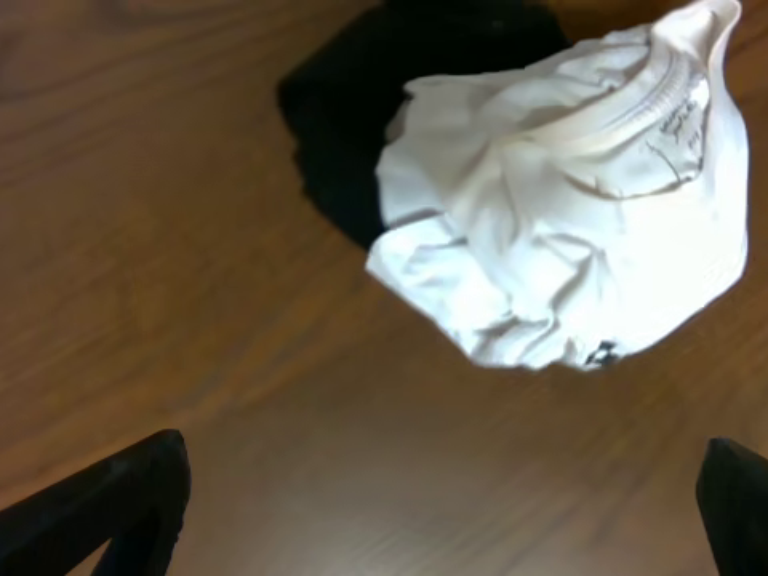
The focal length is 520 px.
[request] Along the gripper's pointing direction, would the black cloth at x=413, y=39 lie beyond a 40 centimeters advance? Answer yes or no.
[reply] no
[request] Which way, up or down in its own camera frame, should the end effector shift to point directly at the black cloth at x=413, y=39?
[reply] Up, in the image.
[request] State whether the white shirt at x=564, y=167 appears left or right of the gripper.
[reply] Right, I think.
[request] Looking at the image, how far left or right of the fingertips is the black cloth at x=413, y=39? In centimeters, please.
[reply] It comes to 2.0 centimeters to the left.
[request] Compute the up-down displacement of the white shirt from the gripper's pointing axis in the gripper frame. In centimeters, please.
[reply] Looks like 2.3 centimeters up.
[request] The white shirt: how far in front of the fingers, along the direction the hand points? In centimeters, please.
[reply] About 16.2 centimeters along the axis.
